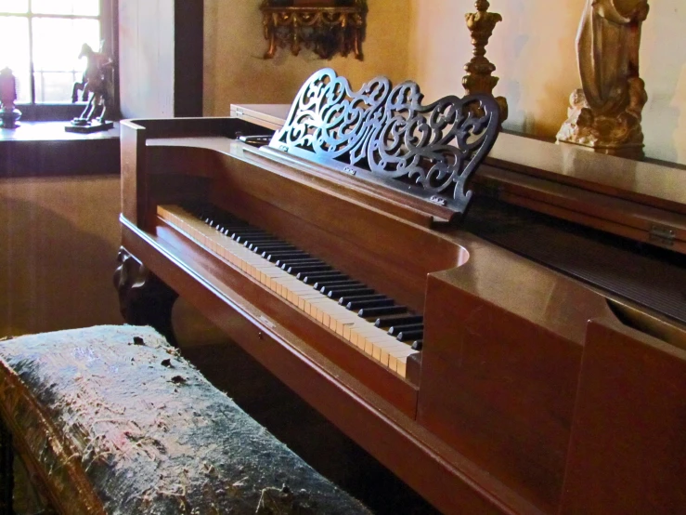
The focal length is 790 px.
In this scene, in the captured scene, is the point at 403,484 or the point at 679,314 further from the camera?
the point at 403,484

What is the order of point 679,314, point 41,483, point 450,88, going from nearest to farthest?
point 679,314 → point 41,483 → point 450,88

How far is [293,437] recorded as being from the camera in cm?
237

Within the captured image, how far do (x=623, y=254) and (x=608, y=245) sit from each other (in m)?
0.06

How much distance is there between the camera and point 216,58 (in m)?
3.27

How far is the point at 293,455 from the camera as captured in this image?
1354 millimetres

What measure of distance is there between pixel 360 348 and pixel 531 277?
1.23 feet

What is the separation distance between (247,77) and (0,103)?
1053 mm

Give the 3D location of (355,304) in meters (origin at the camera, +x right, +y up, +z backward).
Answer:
(0.02, -0.10, -1.61)

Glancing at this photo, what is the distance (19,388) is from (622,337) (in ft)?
4.17

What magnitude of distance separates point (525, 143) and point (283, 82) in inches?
61.7

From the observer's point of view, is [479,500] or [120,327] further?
[120,327]

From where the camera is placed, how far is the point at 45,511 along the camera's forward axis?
1.64 meters

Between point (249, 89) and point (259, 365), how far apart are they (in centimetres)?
123

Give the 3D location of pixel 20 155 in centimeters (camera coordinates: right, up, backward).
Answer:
(-126, 40, -308)

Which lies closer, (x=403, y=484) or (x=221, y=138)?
(x=403, y=484)

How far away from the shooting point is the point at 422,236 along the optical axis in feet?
4.96

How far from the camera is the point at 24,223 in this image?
10.4 feet

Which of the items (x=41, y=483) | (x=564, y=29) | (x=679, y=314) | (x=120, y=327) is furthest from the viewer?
(x=564, y=29)

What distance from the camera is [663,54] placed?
229 cm

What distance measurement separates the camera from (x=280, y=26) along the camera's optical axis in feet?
10.8

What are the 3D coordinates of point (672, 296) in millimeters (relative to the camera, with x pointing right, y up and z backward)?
(510, -60, -1218)

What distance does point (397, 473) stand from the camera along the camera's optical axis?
52.8 inches
